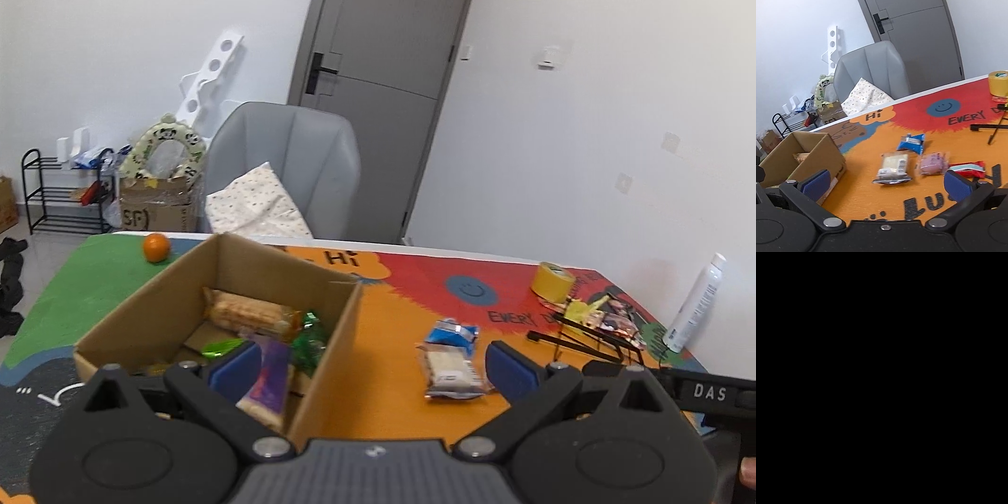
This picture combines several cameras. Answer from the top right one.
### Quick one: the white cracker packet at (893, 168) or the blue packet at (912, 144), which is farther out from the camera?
It would be the blue packet.

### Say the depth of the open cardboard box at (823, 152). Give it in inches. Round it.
13 in.

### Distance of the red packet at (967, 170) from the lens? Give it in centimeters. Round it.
The depth is 27 cm.

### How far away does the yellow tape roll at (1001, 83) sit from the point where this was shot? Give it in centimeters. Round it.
Around 40 cm.

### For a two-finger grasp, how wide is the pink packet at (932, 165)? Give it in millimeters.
I'd say 55 mm.

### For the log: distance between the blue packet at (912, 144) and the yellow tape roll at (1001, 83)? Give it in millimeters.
Looks like 297 mm.

